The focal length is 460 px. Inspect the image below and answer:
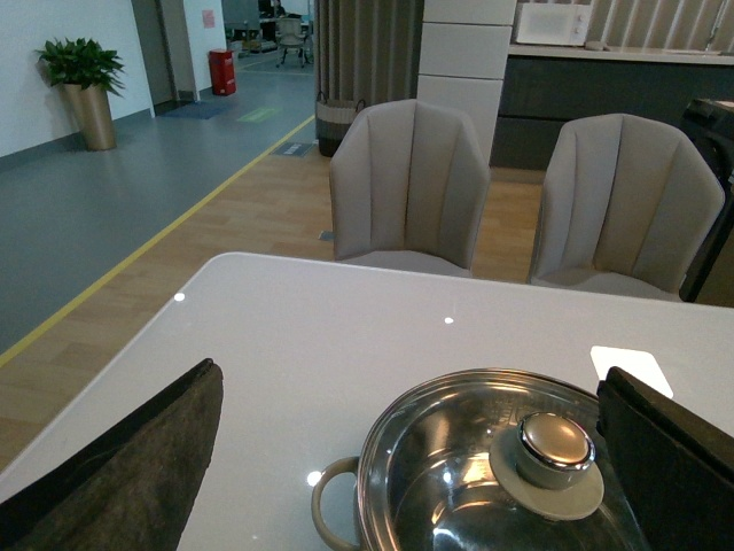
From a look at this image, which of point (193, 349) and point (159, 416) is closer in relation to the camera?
point (159, 416)

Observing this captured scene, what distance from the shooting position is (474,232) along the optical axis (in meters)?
1.364

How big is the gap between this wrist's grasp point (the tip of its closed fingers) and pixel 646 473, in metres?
0.049

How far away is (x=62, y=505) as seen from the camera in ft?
0.196

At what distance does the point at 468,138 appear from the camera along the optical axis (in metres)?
1.304

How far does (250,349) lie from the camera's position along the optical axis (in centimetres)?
65.2

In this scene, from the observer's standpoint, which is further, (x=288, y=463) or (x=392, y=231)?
(x=392, y=231)

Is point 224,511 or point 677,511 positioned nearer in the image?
point 677,511

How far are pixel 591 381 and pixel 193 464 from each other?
629 millimetres

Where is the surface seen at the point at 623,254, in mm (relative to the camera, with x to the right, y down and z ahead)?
(780, -86, 1380)

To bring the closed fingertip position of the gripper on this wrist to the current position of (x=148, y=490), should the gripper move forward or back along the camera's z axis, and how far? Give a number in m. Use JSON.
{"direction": "back", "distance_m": 0.029}

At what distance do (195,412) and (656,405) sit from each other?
0.283ft

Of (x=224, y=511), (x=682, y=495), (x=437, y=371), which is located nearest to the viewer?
(x=682, y=495)

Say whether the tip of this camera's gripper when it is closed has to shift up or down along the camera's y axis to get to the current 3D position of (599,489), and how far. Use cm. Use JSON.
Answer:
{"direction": "down", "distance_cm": 10.4}

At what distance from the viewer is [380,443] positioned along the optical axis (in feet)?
1.138

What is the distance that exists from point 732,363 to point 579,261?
796 mm

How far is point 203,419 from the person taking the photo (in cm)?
9.0

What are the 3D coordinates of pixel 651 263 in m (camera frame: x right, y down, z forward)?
(0.849, -0.057, 1.349)

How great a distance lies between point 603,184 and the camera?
51.32 inches

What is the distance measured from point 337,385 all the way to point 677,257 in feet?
3.887

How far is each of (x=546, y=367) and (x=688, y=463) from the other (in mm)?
597

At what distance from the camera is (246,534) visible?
42.1 centimetres

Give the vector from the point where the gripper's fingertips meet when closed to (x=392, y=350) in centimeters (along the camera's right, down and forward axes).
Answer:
(2.9, 7.6, 55.4)

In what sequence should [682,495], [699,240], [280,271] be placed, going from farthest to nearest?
[699,240], [280,271], [682,495]

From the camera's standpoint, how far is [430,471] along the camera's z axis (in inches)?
15.46

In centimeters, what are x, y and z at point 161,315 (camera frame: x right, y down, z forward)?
(-32.0, 5.1, 71.4)
